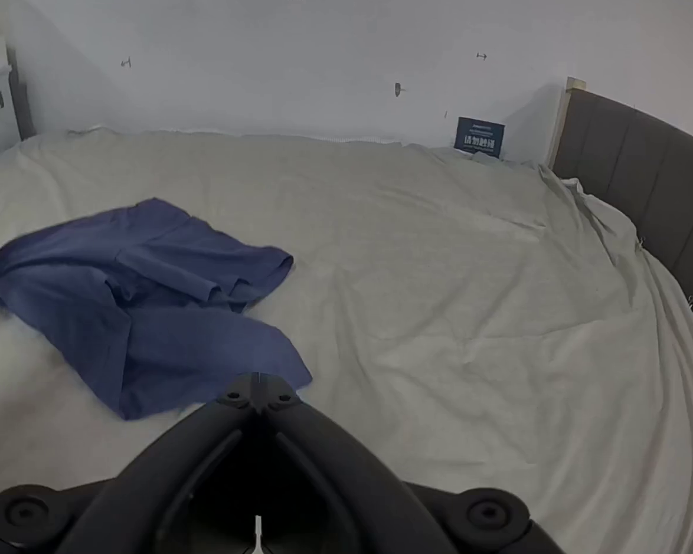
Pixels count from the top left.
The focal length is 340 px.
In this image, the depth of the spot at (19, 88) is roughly 81.8 centimetres.
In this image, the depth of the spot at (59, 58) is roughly 78.5 centimetres.
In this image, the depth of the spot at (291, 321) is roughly 37.6 centimetres.
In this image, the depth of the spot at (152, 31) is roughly 79.1 centimetres.
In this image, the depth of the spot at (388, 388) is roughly 32.9 centimetres.
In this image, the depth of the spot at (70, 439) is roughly 20.9 centimetres.
